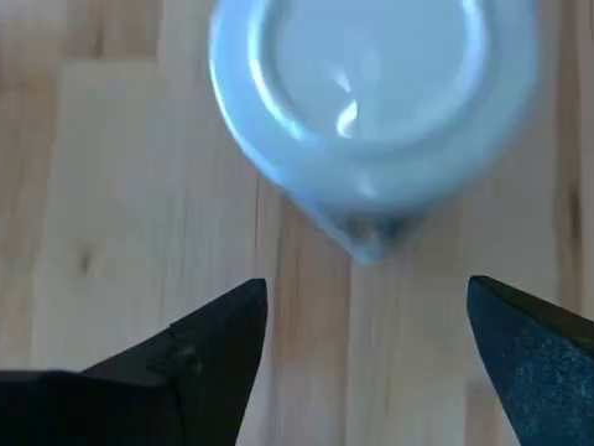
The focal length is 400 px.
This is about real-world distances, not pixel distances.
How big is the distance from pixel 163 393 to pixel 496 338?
71mm

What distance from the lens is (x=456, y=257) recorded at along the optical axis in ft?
0.49

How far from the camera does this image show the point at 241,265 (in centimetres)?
16.2

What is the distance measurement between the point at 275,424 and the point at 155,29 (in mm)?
173

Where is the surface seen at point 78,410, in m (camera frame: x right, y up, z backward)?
(-0.021, -0.018, -0.040)

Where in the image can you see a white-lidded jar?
[375, 110]

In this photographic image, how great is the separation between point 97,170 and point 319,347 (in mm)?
119

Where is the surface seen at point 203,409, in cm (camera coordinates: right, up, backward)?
(-1.6, -3.1, -6.8)

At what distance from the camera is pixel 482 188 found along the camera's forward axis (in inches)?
5.93

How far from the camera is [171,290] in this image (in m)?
0.17

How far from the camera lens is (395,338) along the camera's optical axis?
149 millimetres

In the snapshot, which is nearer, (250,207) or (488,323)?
(488,323)

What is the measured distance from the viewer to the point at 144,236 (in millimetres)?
170

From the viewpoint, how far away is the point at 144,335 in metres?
0.17

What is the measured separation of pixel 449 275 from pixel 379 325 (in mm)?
33

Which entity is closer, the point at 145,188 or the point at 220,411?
the point at 220,411

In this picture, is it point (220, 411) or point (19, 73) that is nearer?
point (220, 411)

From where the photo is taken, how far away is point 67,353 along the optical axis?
169mm
